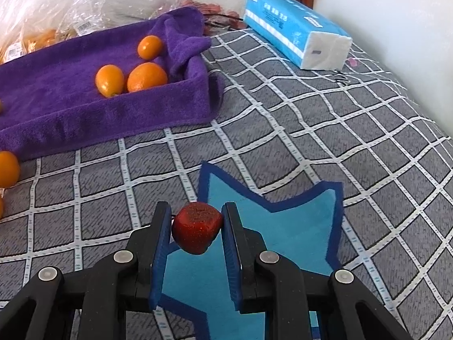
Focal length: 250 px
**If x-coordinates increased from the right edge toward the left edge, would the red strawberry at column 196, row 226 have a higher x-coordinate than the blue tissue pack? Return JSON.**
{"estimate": "yes"}

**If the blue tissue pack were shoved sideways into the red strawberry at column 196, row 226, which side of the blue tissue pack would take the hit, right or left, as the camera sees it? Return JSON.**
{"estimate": "left"}

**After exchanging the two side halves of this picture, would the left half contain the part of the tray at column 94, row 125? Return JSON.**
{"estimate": "no"}

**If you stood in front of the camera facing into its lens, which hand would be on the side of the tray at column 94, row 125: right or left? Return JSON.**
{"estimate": "right"}

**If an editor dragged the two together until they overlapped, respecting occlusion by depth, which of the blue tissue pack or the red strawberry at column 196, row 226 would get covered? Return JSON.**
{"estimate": "the blue tissue pack"}

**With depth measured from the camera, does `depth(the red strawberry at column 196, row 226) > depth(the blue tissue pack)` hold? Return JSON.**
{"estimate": "no"}

